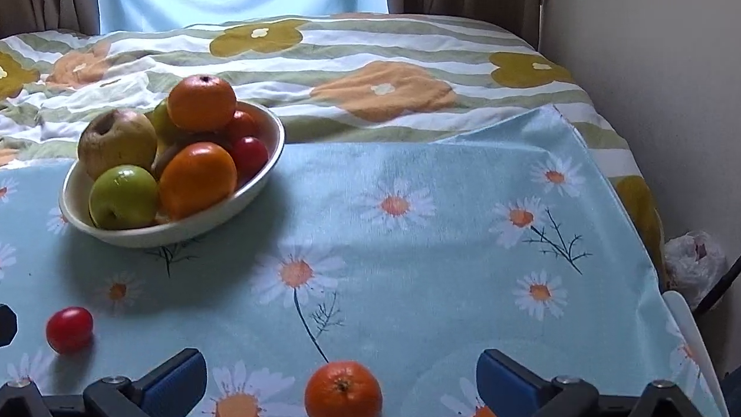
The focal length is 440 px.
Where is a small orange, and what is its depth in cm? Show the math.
Location: (341, 393)
Endpoints: (305, 398), (382, 398)
Span in pixels = 382 − 305 = 77 px
Actual span ≈ 3.7 cm
Depth = focal length × actual span / span in pixels = 440 × 3.7 / 77 = 21.1 cm
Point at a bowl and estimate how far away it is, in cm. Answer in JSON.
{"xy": [76, 186], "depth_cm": 33.5}
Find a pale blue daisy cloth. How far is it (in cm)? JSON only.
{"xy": [404, 260], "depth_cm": 29.5}
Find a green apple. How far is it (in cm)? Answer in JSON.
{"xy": [122, 202], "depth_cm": 28.5}
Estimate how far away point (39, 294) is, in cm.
28.5
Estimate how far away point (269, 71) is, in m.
0.95
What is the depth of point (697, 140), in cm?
62.7
